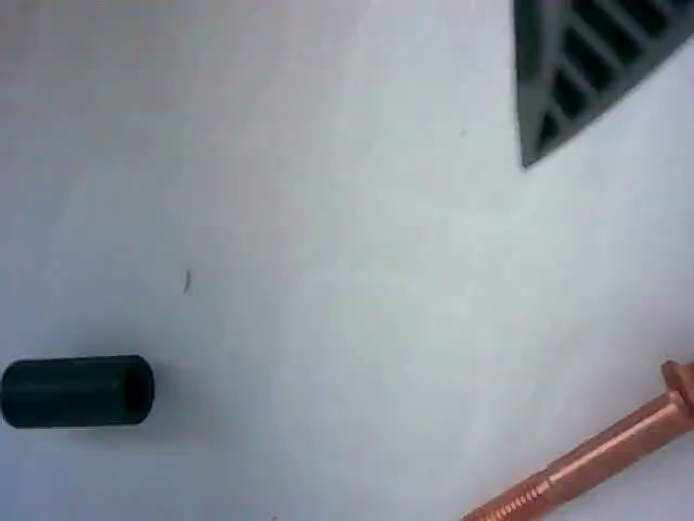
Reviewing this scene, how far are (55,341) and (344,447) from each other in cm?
13.2

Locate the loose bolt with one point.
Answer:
(586, 461)

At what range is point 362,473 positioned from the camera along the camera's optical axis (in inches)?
8.65

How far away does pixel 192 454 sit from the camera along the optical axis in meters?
0.210

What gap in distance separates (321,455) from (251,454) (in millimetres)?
31

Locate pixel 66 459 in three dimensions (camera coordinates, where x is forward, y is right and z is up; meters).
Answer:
(0.202, -0.115, -0.081)

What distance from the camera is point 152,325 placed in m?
0.215

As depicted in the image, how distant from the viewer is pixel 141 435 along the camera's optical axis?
20.7 centimetres

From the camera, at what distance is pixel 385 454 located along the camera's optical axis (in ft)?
0.730

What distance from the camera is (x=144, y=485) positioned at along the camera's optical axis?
0.205 m

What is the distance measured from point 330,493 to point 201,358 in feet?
0.269

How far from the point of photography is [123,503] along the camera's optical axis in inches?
7.96

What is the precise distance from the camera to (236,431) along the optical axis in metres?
0.214

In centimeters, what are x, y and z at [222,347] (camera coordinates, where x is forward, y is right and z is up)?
(21.9, -5.5, -3.9)

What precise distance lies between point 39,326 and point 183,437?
7.7 centimetres
